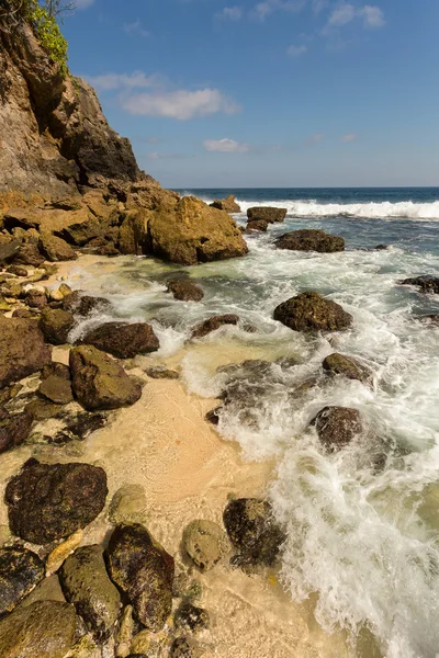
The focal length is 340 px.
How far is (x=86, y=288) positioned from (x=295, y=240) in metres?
11.2

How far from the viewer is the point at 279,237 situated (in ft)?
64.2

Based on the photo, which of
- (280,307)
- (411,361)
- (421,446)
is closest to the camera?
(421,446)

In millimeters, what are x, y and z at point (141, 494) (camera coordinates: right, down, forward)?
(-865, 1821, 3721)

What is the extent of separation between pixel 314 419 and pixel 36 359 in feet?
15.3

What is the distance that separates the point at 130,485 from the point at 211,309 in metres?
5.81

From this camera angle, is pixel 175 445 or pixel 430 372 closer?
pixel 175 445

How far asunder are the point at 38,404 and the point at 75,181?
69.8 ft

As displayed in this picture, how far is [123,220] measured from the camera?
1709cm

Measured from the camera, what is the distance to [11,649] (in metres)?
2.31

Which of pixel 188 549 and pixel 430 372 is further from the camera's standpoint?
pixel 430 372

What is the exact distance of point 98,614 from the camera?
2633 mm

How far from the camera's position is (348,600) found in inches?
112

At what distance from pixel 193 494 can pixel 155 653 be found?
142cm

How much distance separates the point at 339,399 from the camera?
5266 millimetres

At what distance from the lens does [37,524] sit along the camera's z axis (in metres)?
3.28

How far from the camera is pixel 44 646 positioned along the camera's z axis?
2387 mm

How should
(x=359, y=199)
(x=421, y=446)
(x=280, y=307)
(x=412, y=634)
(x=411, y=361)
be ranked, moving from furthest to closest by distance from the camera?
1. (x=359, y=199)
2. (x=280, y=307)
3. (x=411, y=361)
4. (x=421, y=446)
5. (x=412, y=634)

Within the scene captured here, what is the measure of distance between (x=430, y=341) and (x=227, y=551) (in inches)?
247

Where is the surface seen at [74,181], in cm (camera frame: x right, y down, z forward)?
(-934, -948, 2167)

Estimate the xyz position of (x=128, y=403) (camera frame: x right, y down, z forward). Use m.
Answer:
(-1.36, 1.11, 5.07)

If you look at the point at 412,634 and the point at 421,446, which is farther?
the point at 421,446

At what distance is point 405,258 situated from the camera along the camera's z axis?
15.2 metres
